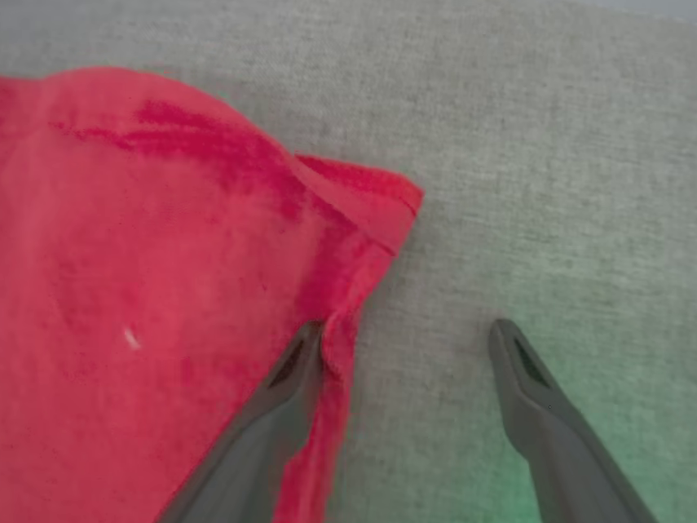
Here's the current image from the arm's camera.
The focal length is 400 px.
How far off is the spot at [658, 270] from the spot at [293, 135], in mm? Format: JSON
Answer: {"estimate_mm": 122}
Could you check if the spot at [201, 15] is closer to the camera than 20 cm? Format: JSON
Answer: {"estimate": true}
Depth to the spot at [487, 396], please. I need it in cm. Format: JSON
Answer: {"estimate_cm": 11.2}
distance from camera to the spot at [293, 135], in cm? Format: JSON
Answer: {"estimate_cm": 13.4}
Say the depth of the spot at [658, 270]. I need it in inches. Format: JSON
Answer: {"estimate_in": 4.4}
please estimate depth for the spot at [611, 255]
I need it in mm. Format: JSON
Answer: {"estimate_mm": 114}
